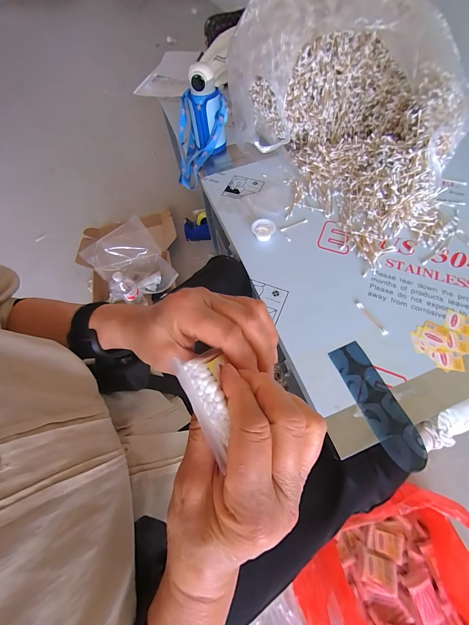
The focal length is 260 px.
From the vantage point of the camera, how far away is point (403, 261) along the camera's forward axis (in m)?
0.538

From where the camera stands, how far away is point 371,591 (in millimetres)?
639

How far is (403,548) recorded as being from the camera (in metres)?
0.660

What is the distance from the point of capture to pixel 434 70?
1.627 feet

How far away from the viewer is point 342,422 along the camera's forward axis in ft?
1.386

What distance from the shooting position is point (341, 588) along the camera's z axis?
22.15 inches

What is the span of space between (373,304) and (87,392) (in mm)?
492

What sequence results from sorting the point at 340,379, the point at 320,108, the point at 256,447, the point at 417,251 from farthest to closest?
the point at 320,108, the point at 417,251, the point at 340,379, the point at 256,447

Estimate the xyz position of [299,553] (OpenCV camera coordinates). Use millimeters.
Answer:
(91, 327, 395)

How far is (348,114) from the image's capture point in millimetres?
651

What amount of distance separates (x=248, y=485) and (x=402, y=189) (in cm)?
66.0

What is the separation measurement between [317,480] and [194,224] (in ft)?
3.409

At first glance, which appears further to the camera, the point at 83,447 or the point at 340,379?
the point at 340,379

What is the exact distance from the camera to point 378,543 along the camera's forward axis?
67.0cm

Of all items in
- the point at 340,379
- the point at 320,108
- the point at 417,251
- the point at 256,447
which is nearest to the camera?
the point at 256,447

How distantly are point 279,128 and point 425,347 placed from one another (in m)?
0.666

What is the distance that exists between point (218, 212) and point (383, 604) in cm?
96.0

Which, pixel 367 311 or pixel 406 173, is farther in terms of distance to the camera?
pixel 406 173

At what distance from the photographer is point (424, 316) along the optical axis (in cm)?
48.4

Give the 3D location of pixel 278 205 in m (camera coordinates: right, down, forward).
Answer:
(0.112, -0.281, 0.626)

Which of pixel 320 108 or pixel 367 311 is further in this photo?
pixel 320 108

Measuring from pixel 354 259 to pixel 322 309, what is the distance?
5.71 inches

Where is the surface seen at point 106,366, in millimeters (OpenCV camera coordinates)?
(-137, 53, 286)
